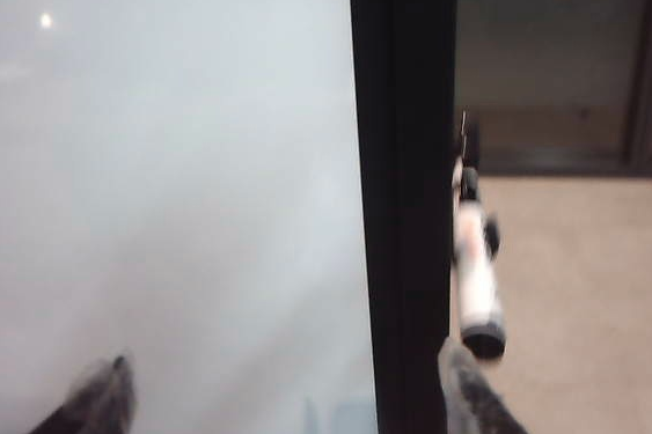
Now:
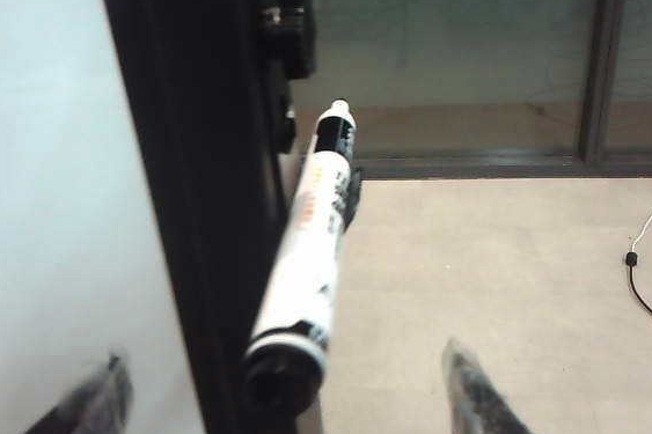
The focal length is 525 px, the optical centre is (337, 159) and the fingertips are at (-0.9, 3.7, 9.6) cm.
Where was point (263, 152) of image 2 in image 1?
[449, 220]
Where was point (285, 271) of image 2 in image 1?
[473, 288]
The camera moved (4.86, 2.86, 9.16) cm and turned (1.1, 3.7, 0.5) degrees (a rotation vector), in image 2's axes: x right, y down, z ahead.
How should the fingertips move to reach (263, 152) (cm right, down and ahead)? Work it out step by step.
Same point in image 1: (449, 220)
Lens distortion: small
Corrected for the turn = (449, 220) rotated by (-1.1, -3.7, -0.5) degrees = (415, 229)
Shift in x = 415 − 263 = 152 px
Pixels from centre = 415 − 337 = 78 px
Depth = (focal length × move right − pixels from centre × move ahead) / shift = (525 × 4.86 − 78 × 9.16) / 152 = (2551.5 − 714.48) / 152 = 1837.02 / 152 = 12.1 cm
Right of the camera = (x − centre x) × depth / focal length = (263 − 337) × 12.1 / 525 = -1.7 cm
Down from the camera = (y − centre y) × depth / focal length = (152 − 159) × 12.1 / 525 = -0.2 cm
Offset = (right, down, depth) − fingertips = (-1.7, -0.2, 12.1) − (-0.9, 3.7, 9.6) = (-0.8, -3.9, 2.5) cm
Between the fingers? no
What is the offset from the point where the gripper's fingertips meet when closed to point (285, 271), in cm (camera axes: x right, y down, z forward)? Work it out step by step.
Same point in image 1: (473, 288)
Lens distortion: small
Corrected for the turn = (473, 288) rotated by (-1.1, -3.7, -0.5) degrees = (439, 296)
Shift in x = 439 − 285 = 154 px
Pixels from centre = 439 − 337 = 102 px
Depth = (focal length × move right − pixels from centre × move ahead) / shift = (525 × 4.86 − 102 × 9.16) / 154 = (2551.5 − 934.32) / 154 = 1617.18 / 154 = 10.5 cm
Right of the camera = (x − centre x) × depth / focal length = (285 − 337) × 10.5 / 525 = -1.0 cm
Down from the camera = (y − centre y) × depth / focal length = (271 − 159) × 10.5 / 525 = 2.2 cm
Offset = (right, down, depth) − fingertips = (-1.0, 2.2, 10.5) − (-0.9, 3.7, 9.6) = (-0.1, -1.5, 0.9) cm
Between the fingers? no
